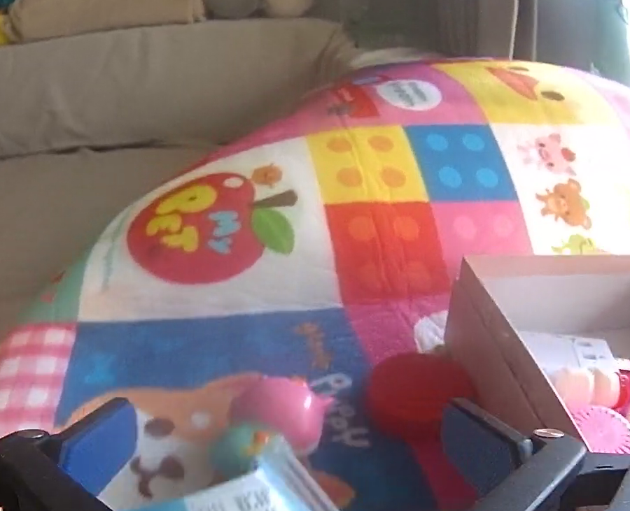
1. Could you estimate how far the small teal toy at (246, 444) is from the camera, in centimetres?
That's 23.5 cm.
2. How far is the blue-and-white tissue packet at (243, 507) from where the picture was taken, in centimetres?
It's about 18.1 cm away.
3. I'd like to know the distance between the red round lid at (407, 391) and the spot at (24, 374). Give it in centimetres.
Looks like 24.4 cm.
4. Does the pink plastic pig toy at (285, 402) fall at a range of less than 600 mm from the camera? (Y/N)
Y
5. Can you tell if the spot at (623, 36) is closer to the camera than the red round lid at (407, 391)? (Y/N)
N
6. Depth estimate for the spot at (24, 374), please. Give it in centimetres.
It's about 30.0 cm away.
